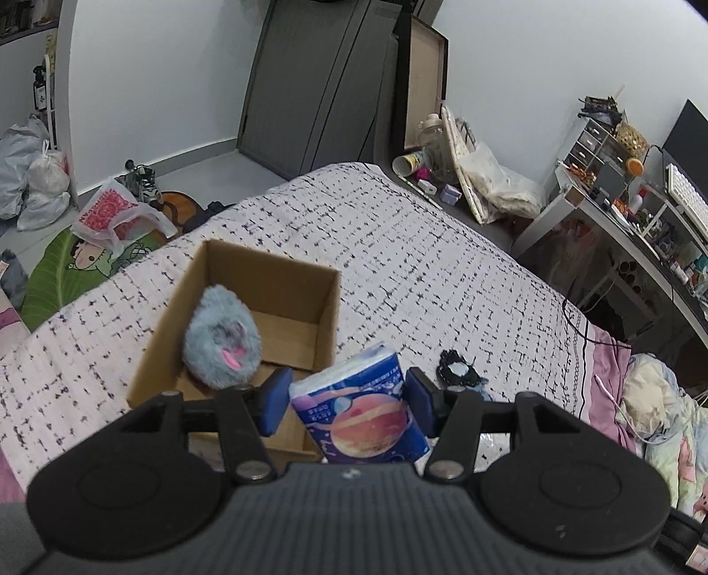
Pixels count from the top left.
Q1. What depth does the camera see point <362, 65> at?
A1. ~108.1 centimeters

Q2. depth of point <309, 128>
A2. ~135.7 centimeters

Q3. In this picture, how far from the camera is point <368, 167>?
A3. ~78.5 centimeters

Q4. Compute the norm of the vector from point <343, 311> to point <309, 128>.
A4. ~121.5 centimeters

